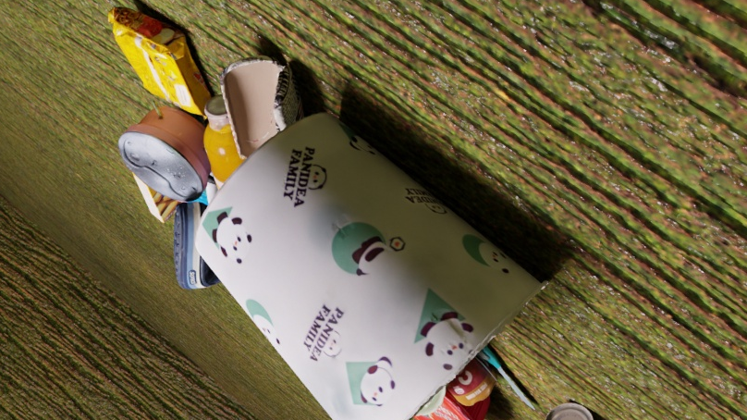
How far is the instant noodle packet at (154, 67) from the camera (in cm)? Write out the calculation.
Edge pixels: (129, 8), (196, 115)
True size ≈ 14.3 cm
Size in the image = √((196 - 129)² + (115 - 8)²) = 126 px
Focal length ≈ 850 px
Depth = focal length · true size / size in the image = 850 · 14.3 / 126 = 96.5 cm
